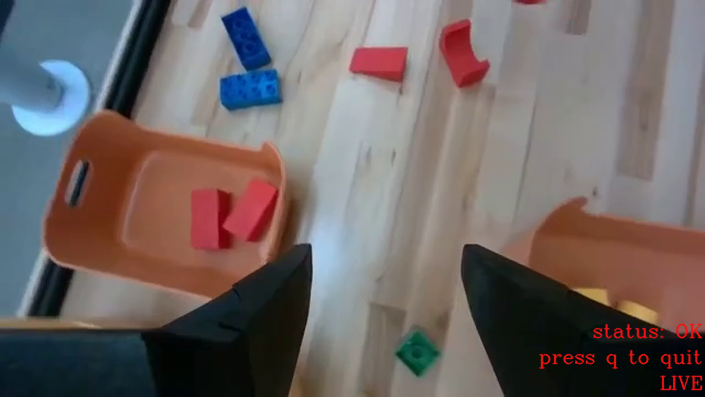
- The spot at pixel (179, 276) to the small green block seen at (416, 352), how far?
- 238 mm
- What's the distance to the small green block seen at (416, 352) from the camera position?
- 334 mm
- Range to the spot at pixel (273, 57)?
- 413 mm
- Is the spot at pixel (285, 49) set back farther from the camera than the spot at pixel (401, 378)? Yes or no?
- Yes
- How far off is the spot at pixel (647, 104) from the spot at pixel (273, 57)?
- 416 mm
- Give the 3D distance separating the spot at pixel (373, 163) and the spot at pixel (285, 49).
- 173 mm
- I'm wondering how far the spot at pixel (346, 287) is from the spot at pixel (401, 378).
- 104 mm
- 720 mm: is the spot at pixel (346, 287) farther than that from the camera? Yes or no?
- No
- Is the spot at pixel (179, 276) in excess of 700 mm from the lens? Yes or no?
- No
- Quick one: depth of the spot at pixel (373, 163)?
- 386 mm
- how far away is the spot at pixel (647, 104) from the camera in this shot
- 381 mm
